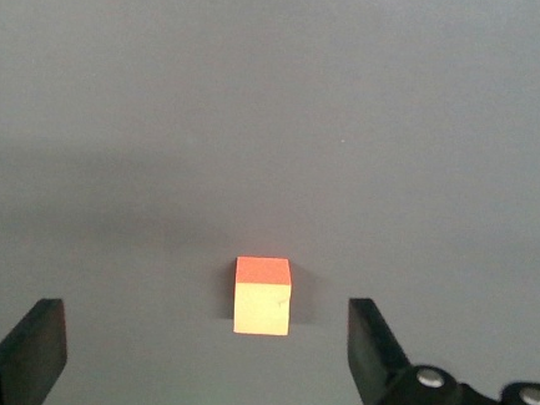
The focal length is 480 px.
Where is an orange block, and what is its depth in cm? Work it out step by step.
Location: (263, 294)
Opposite edges: (260, 334), (264, 257)
Size in the image = √((264 − 260)² + (334 − 257)²) = 77 px
True size ≈ 8.5 cm
Distance from the camera = focal length × true size / size in the image = 480 × 8.5 / 77 = 53.0 cm
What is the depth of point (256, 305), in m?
0.520
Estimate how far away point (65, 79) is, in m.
0.533
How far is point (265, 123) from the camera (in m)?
0.533
